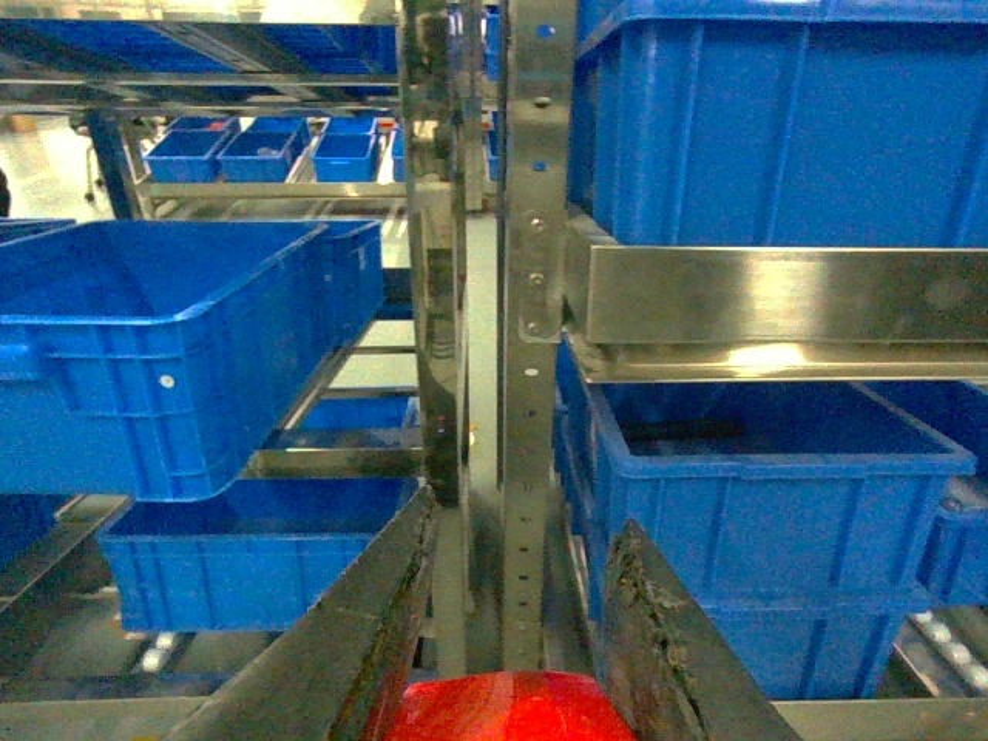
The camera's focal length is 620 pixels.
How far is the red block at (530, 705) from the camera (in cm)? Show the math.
True span ≈ 2.7 cm
Edge pixels: (400, 705), (612, 705)
Span in pixels = 612 − 400 = 212 px
Depth = focal length × true span ÷ span in pixels = 620 × 2.7 ÷ 212 = 7.9 cm
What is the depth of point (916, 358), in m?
0.462
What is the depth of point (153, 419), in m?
0.477
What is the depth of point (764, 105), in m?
0.386
